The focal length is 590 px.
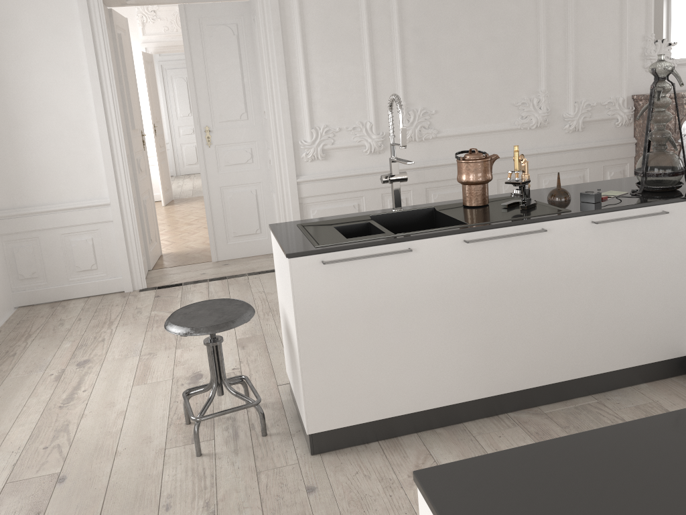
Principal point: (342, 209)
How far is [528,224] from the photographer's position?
255 centimetres

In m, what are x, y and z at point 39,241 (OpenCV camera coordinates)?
(-2.49, 0.26, 4.85)

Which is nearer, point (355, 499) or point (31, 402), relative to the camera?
point (355, 499)

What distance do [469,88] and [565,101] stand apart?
1023mm

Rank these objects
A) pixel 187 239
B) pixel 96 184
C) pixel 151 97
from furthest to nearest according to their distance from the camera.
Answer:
pixel 151 97 > pixel 187 239 > pixel 96 184

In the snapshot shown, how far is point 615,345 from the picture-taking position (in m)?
2.76

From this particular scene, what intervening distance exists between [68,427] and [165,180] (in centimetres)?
708

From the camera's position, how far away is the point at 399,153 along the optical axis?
17.9 ft

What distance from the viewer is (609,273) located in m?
2.69

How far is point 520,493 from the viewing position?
33.9 inches

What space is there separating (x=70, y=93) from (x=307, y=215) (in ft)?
7.16

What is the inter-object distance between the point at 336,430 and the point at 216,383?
593 millimetres

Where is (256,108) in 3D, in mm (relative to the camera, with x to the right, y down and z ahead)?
(-825, -961, 5632)

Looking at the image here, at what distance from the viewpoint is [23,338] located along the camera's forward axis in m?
4.17

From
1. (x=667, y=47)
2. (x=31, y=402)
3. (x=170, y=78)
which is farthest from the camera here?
(x=170, y=78)

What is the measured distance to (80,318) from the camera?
448 cm

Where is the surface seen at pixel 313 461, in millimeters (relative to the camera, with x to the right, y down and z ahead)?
(-121, 1044, 2459)

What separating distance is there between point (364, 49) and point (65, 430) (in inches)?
147

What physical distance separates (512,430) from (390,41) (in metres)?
3.66

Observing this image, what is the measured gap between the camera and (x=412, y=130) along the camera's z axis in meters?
5.38

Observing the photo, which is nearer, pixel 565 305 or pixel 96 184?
pixel 565 305

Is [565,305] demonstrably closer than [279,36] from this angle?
Yes

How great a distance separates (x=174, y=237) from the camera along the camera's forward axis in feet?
23.3
